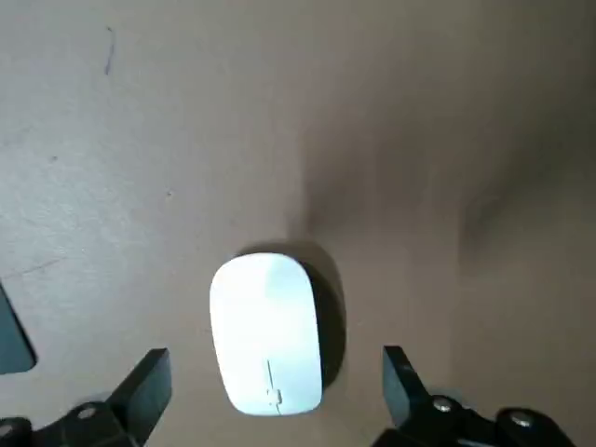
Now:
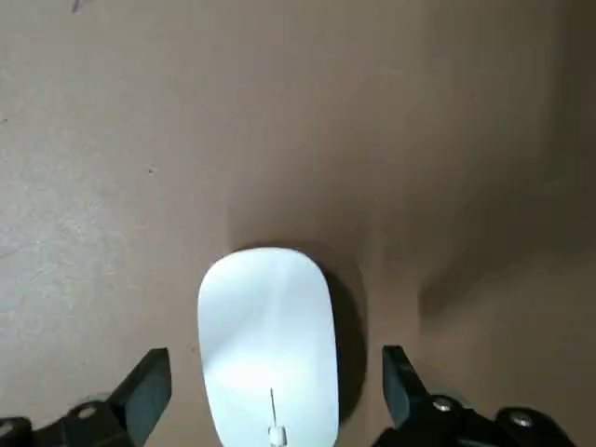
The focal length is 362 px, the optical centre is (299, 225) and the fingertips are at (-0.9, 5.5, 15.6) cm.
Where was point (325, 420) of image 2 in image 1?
[311, 387]
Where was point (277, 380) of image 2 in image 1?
[272, 355]
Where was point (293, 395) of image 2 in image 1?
[286, 367]
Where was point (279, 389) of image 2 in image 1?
[275, 361]
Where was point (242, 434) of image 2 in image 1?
[246, 395]
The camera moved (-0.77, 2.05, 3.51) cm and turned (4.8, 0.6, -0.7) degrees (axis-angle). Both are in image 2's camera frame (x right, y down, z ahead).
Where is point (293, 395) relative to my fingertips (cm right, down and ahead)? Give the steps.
Match in image 1: (286, 367)
Lens distortion: small
Corrected for the turn = (286, 367) rotated by (-4.8, -0.6, 0.7) degrees = (280, 403)
Disparity in x = 280 − 293 = -13 px
Pixels from centre = 280 − 299 = -19 px
Depth = (focal length × move right − pixels from centre × move ahead) ÷ disparity = (362 × (-0.77) − (-19) × 3.51) ÷ (-13) = (-278.74 − (-66.69)) ÷ (-13) = -212.05 ÷ (-13) = 16.3 cm
Right of the camera = (x − centre x) × depth ÷ focal length = (293 − 299) × 16.3 ÷ 362 = -0.3 cm
Down from the camera = (y − centre y) × depth ÷ focal length = (395 − 225) × 16.3 ÷ 362 = 7.7 cm
From the fingertips = (right, down, depth) − fingertips = (-0.3, 7.7, 16.3) − (-0.9, 5.5, 15.6) = (0.6, 2.2, 0.7) cm
If I closed now, would that point be between the fingertips? no
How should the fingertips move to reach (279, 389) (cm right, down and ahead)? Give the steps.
Match in image 1: (275, 361)
Lens distortion: small
Corrected for the turn = (275, 361) rotated by (-4.8, -0.6, 0.7) degrees = (268, 397)
Disparity in x = 268 − 279 = -11 px
Pixels from centre = 268 − 299 = -31 px
Depth = (focal length × move right − pixels from centre × move ahead) ÷ disparity = (362 × (-0.77) − (-31) × 3.51) ÷ (-11) = (-278.74 − (-108.81)) ÷ (-11) = -169.93 ÷ (-11) = 15.4 cm
Right of the camera = (x − centre x) × depth ÷ focal length = (279 − 299) × 15.4 ÷ 362 = -0.9 cm
Down from the camera = (y − centre y) × depth ÷ focal length = (389 − 225) × 15.4 ÷ 362 = 7.0 cm
From the fingertips = (right, down, depth) − fingertips = (-0.9, 7.0, 15.4) − (-0.9, 5.5, 15.6) = (0.0, 1.5, -0.2) cm
If I closed now, would that point be between the fingertips? maybe
